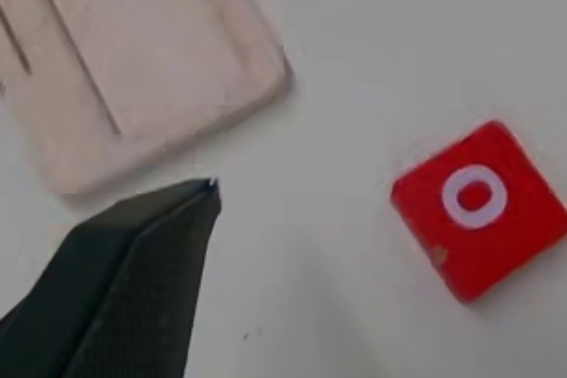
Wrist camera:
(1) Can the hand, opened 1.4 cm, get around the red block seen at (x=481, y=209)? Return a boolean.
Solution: False
